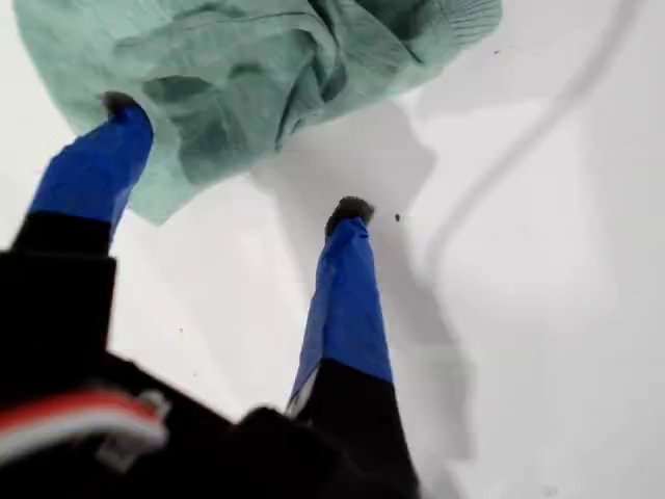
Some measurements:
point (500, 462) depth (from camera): 254 mm.
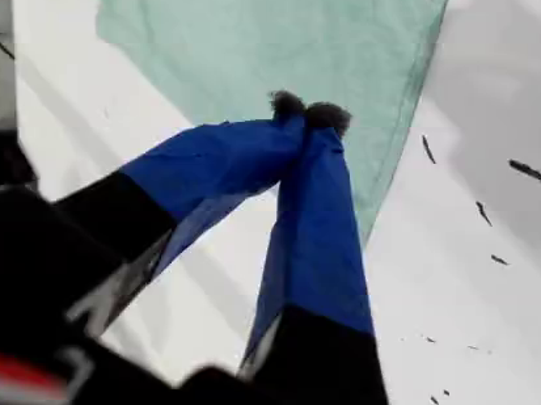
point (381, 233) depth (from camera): 248 mm.
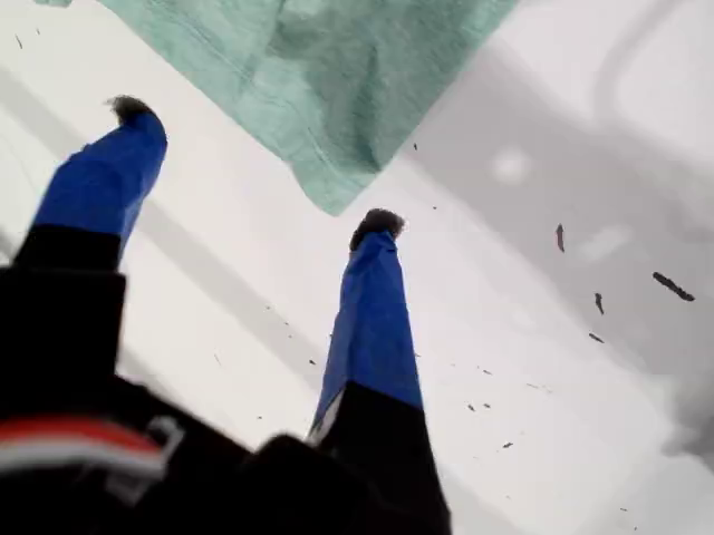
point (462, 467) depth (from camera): 284 mm.
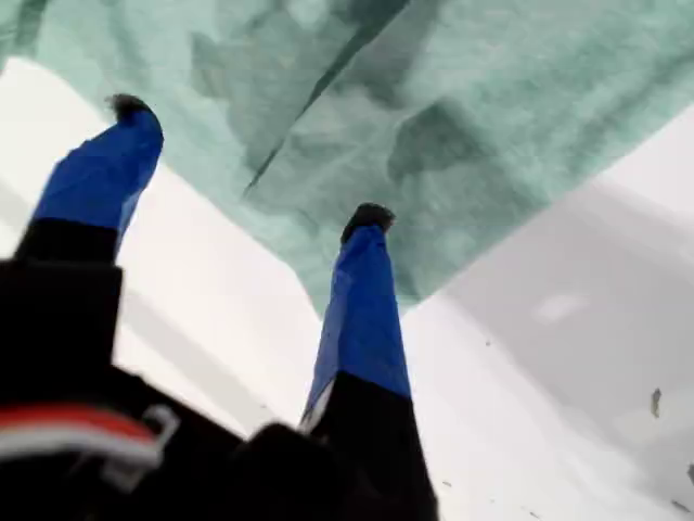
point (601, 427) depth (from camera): 175 mm.
